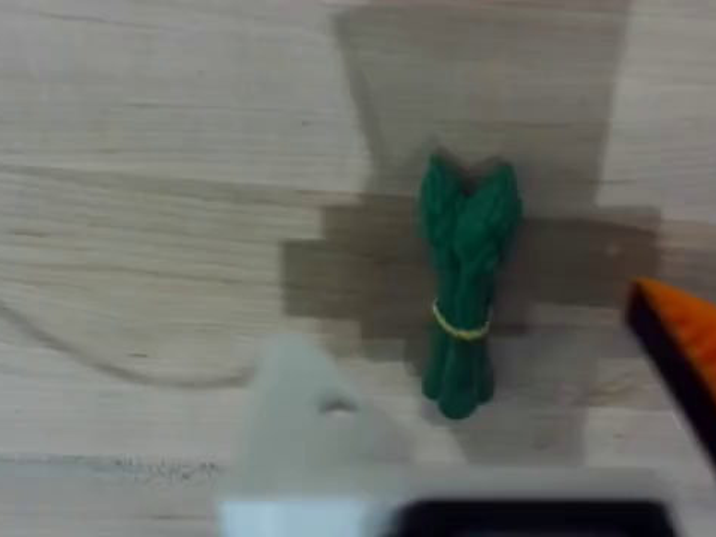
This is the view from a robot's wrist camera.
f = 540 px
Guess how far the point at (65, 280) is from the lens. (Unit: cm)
About 20.6 cm.
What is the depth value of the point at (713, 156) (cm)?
About 17.4 cm.
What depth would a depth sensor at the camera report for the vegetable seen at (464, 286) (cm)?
About 17.5 cm.
